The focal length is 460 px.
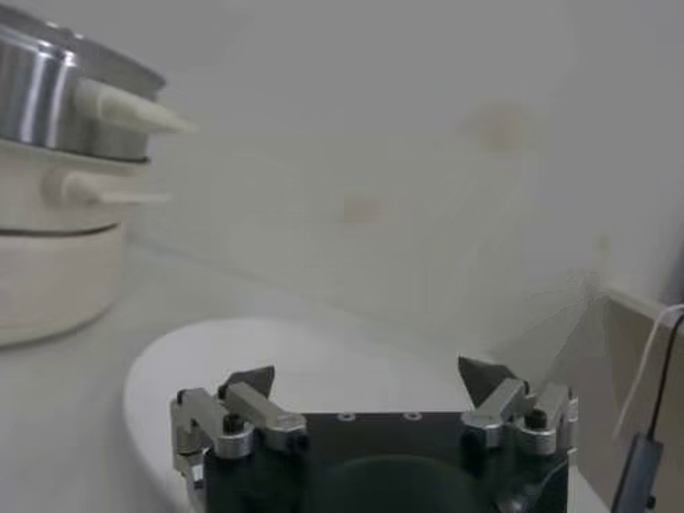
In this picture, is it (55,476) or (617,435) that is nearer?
(55,476)

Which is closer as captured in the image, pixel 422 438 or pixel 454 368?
pixel 422 438

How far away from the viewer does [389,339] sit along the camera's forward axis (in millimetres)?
630

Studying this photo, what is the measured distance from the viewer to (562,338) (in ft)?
2.33

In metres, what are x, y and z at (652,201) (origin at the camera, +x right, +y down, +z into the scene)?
(0.464, -0.082, 0.675)

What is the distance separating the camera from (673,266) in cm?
69.1

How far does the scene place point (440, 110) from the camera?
65.0 cm

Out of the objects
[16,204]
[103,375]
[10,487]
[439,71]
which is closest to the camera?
[10,487]

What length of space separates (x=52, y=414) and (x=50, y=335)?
91 mm

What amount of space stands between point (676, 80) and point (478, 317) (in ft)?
1.44

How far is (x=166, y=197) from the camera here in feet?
1.22

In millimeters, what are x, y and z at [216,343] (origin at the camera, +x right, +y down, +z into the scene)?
(-109, 76, 400)

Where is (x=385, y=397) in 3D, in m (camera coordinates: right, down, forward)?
(0.040, 0.132, 0.426)

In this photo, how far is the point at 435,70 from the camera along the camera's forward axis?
642 mm

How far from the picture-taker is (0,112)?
0.889 feet

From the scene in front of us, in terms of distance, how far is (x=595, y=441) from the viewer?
0.71 m

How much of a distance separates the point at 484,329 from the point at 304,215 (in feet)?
1.07

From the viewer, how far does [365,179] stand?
0.67 metres

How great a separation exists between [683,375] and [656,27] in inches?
18.68

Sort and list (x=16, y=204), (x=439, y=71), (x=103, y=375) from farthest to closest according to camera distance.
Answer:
(x=439, y=71) > (x=103, y=375) > (x=16, y=204)

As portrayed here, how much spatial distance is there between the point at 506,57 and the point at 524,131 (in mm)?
105

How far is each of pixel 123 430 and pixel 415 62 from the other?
22.47 inches

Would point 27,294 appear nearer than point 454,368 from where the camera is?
Yes
